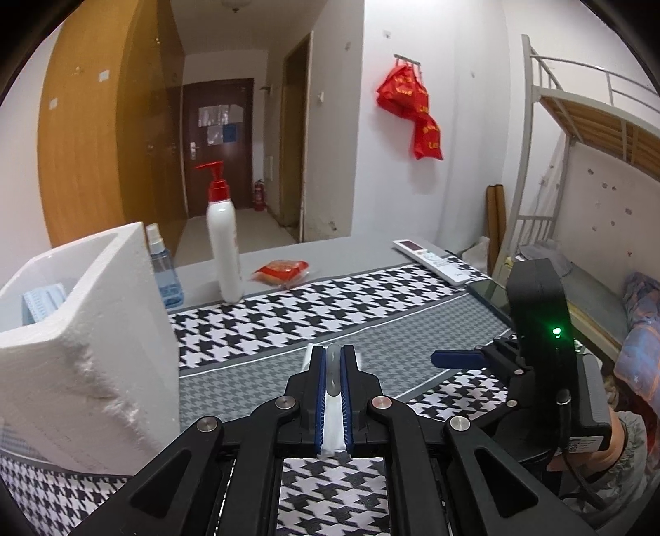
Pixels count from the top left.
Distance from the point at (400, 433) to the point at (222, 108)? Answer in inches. approx. 154.8 in
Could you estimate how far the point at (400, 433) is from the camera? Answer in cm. approx. 6.0 cm
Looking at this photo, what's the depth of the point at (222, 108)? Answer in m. approx. 2.649 m
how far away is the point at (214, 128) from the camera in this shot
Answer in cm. approx. 275.7 cm
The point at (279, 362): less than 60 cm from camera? yes
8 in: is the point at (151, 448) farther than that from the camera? no
